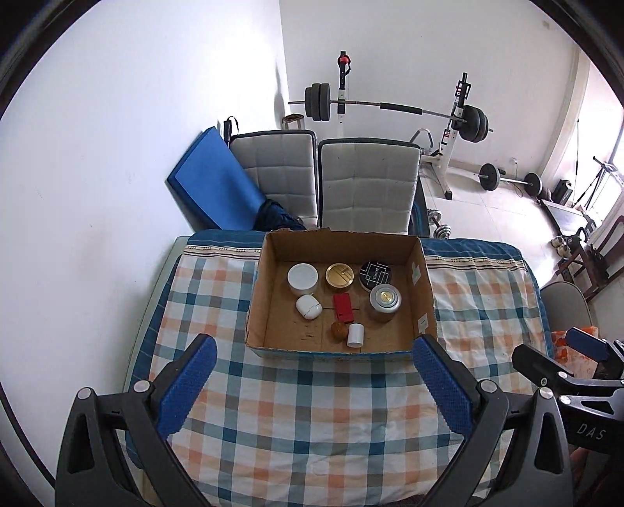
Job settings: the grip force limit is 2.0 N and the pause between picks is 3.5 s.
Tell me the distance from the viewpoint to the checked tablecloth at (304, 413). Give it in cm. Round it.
The checked tablecloth at (304, 413) is at a depth of 38 cm.
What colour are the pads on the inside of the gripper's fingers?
The pads on the gripper's fingers are blue.
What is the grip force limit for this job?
The grip force limit is 2.0 N.
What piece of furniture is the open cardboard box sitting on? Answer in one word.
Table
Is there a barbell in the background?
Yes, there is a barbell resting on a rack at the back of the room.
